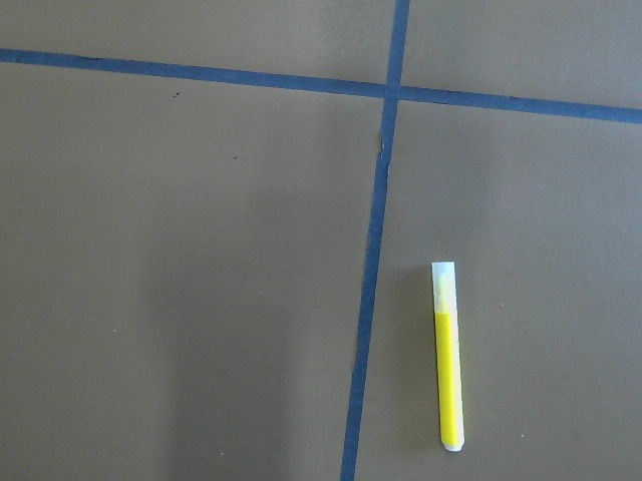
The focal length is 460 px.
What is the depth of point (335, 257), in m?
0.341
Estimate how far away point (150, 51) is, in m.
0.349
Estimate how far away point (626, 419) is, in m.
0.330
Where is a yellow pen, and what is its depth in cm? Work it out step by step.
Location: (446, 331)
Edges: (443, 262), (453, 450)
Span in pixels = sqrt((453 - 443)**2 + (450 - 262)**2) = 188 px
Physical span ~ 13.4 cm
Depth = focal length * physical span / span in pixels = 460 * 13.4 / 188 = 32.8 cm
